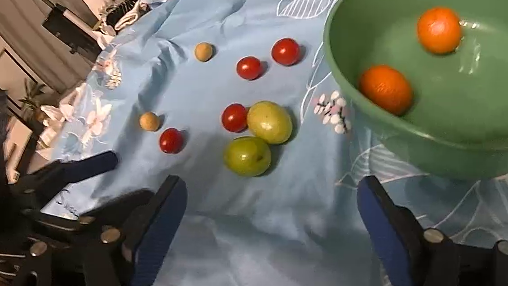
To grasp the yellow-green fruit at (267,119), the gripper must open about 1.7 in.
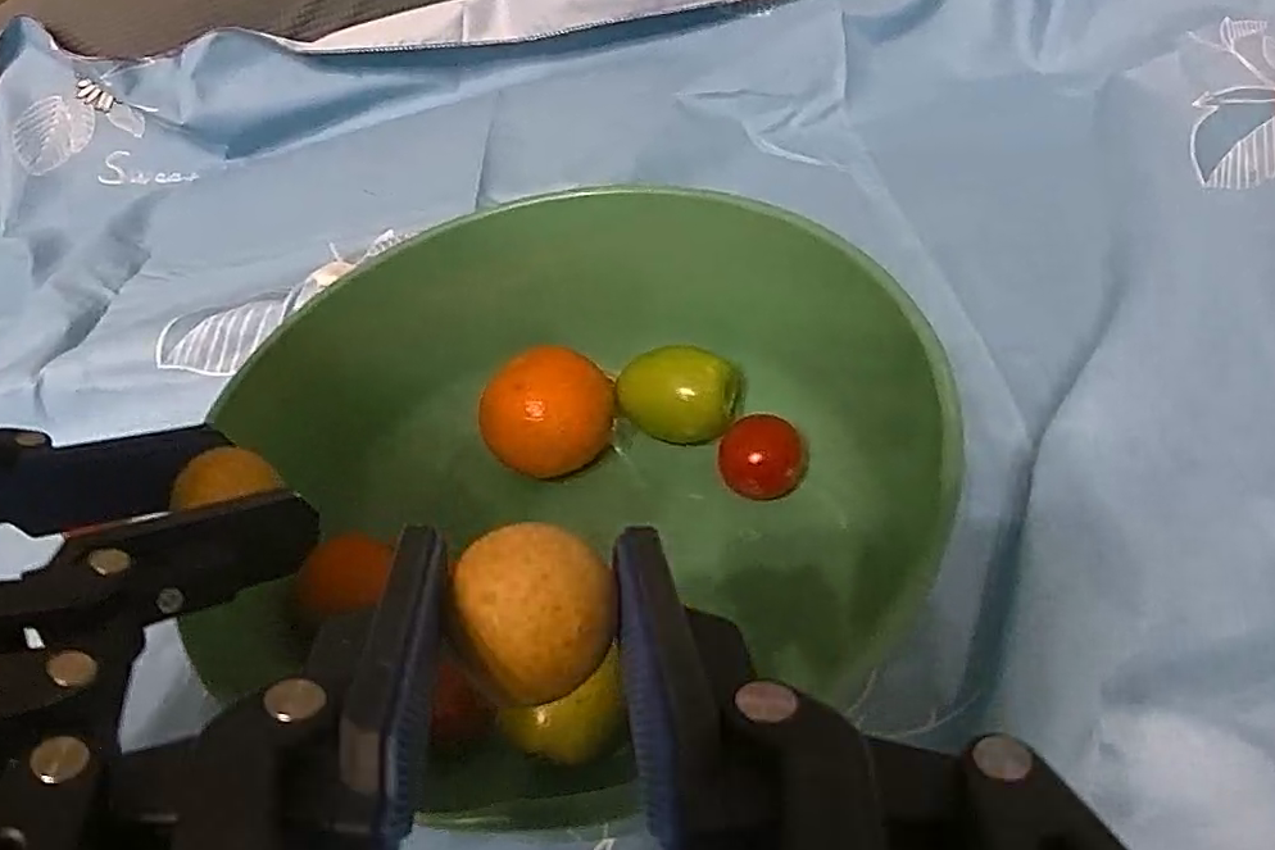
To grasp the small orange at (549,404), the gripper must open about 1.8 in.
